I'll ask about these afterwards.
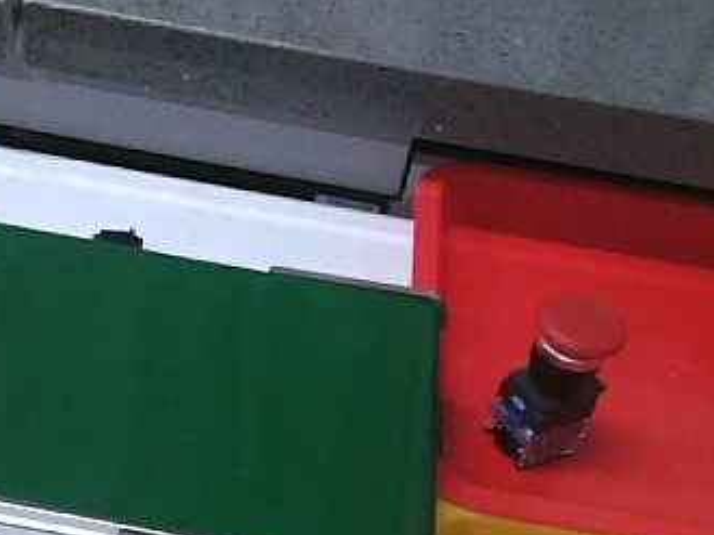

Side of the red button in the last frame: right.
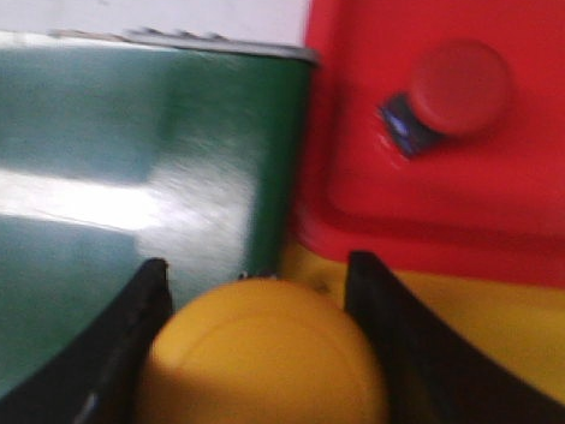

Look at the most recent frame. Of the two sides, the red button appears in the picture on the right.
